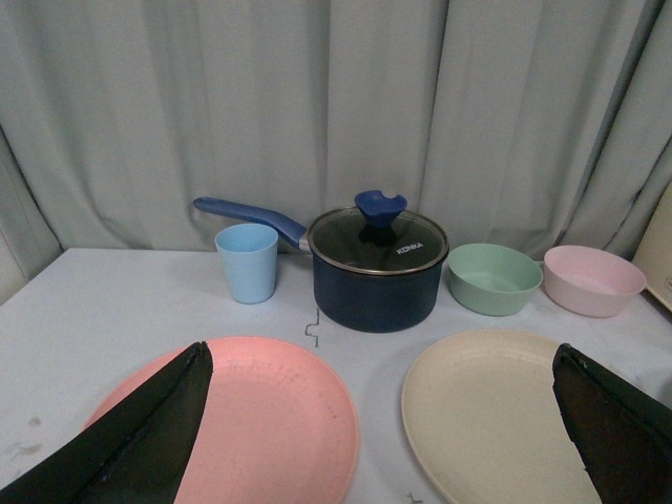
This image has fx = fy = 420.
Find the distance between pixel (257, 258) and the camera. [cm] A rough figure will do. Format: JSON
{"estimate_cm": 50}

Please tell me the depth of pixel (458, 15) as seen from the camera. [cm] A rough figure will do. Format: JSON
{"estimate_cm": 44}

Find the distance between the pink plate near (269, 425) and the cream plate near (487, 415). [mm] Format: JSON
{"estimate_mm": 204}

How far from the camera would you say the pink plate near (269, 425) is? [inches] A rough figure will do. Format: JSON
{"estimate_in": 15}

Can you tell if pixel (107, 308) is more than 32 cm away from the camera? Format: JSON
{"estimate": true}

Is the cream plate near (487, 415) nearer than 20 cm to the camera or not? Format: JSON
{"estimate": false}

